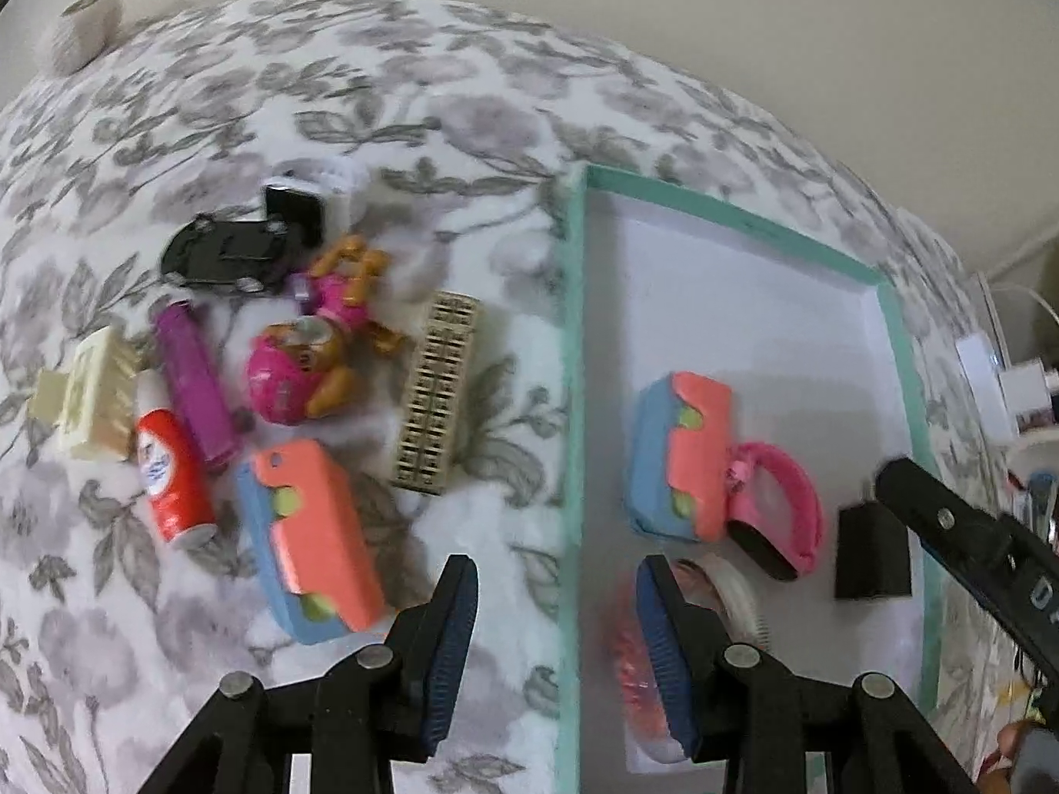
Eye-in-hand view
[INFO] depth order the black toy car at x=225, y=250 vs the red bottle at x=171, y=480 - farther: The black toy car
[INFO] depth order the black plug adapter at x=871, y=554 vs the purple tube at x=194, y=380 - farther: The black plug adapter
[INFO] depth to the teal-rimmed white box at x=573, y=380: 17.9 cm
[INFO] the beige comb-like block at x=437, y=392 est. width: 2.1 cm
